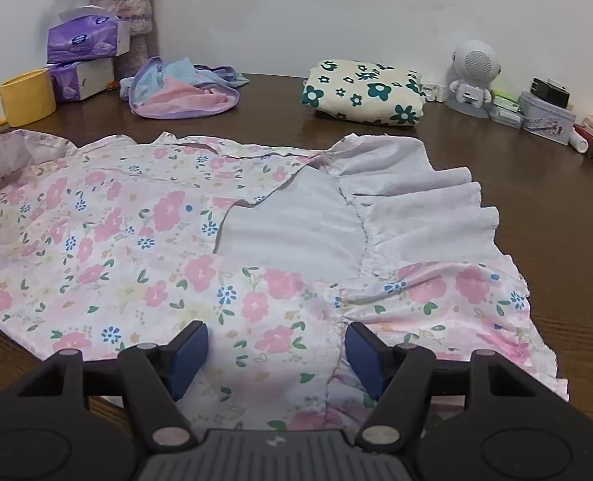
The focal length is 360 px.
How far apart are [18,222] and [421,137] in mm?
426

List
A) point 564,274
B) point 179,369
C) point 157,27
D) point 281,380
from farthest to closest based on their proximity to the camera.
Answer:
point 157,27 → point 564,274 → point 281,380 → point 179,369

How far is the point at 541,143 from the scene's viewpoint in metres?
0.476

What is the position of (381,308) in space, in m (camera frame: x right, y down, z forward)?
(0.040, 0.032, 0.164)

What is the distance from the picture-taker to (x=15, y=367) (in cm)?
13.3

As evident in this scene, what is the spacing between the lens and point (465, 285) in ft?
0.501

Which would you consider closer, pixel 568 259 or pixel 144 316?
pixel 144 316

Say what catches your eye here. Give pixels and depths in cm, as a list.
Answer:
- brown wooden table [575, 256]: 23.6 cm
- pink floral dress [163, 252]: 19.5 cm

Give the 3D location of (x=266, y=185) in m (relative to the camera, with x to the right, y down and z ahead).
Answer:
(-0.023, -0.042, 0.271)

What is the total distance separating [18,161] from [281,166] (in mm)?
258

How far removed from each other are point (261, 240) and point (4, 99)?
532mm

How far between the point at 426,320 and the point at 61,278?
20.0cm

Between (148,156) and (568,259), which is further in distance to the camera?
(148,156)

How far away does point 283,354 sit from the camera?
0.149 meters

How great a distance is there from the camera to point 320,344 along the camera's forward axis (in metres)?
0.154

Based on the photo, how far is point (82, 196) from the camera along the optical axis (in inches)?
9.46

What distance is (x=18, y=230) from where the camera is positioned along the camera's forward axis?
0.696 feet

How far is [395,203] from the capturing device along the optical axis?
0.247 m
